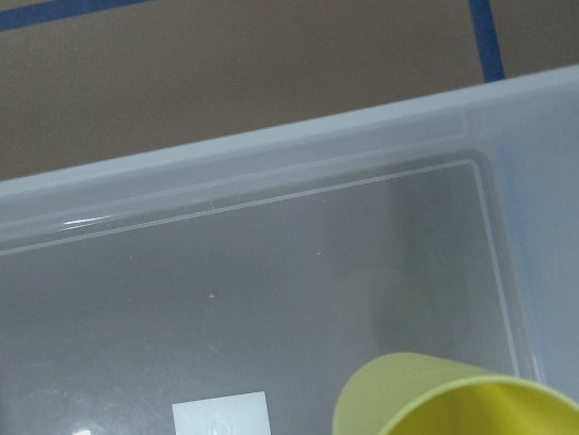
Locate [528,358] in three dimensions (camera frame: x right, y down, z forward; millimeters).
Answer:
(113, 67, 232)

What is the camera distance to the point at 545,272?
0.229 metres

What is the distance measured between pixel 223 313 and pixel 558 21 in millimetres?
213

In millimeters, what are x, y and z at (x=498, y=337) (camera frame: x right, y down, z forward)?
(99, 57, 233)

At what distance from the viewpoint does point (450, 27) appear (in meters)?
0.233

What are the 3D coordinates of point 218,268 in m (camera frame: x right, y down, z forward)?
(-0.034, 0.024, 0.239)

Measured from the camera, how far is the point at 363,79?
236mm

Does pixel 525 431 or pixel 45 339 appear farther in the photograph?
pixel 45 339

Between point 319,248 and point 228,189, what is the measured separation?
0.170 feet

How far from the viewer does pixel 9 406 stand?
0.245 meters

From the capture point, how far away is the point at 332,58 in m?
0.236

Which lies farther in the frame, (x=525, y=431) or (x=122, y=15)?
(x=122, y=15)

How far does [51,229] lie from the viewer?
24.1 cm

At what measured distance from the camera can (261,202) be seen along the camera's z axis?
23.8 cm

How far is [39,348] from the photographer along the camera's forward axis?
24.4cm

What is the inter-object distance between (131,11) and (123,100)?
0.143 feet

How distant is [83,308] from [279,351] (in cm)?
9.6

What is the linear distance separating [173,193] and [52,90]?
0.254 ft

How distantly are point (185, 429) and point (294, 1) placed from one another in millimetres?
212

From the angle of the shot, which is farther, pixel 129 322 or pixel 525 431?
pixel 129 322

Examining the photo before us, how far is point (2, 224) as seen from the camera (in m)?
0.241
